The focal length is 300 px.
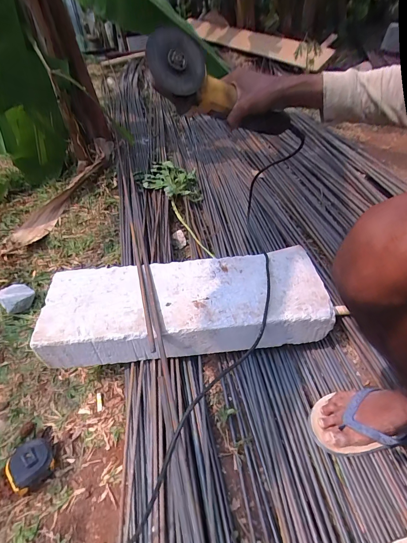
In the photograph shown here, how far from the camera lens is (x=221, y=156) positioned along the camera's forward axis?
1450 mm

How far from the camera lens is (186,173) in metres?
1.23

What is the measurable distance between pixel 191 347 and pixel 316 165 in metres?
1.04

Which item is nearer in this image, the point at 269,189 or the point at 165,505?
the point at 165,505

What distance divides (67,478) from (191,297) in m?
0.42

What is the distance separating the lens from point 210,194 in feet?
3.89

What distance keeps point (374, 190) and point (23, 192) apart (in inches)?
60.99

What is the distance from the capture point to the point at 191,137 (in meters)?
1.65

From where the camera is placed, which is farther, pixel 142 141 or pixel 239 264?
pixel 142 141

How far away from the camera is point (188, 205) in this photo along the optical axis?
3.651ft

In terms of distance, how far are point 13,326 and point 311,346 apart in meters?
0.82

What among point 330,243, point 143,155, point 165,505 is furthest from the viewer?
point 143,155

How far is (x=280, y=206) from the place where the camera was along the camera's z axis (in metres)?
1.13

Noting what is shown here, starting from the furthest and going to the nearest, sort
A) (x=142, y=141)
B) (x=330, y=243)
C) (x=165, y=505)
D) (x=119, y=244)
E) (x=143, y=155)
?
1. (x=142, y=141)
2. (x=143, y=155)
3. (x=119, y=244)
4. (x=330, y=243)
5. (x=165, y=505)

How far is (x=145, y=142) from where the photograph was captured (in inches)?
59.00

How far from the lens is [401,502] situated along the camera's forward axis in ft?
1.60

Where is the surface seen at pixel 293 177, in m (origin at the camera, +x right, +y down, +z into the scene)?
(0.380, -0.399, 1.252)

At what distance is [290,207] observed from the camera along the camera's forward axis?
44.37 inches

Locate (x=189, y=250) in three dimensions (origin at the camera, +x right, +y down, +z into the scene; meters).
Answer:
(-0.048, -0.072, 1.011)

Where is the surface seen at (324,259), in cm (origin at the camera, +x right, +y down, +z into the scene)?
(38.9, -3.9, 95.2)

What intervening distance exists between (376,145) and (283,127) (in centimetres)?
122.2

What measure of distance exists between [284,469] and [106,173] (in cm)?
126.2

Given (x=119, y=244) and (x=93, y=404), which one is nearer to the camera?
(x=93, y=404)
